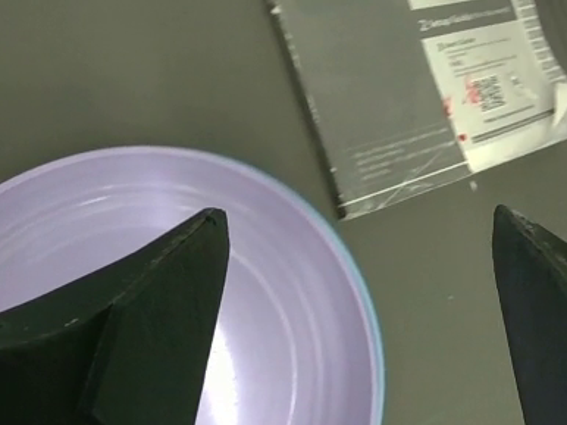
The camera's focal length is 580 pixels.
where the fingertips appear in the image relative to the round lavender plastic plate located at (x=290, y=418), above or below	above
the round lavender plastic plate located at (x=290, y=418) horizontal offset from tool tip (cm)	3.0 to the left
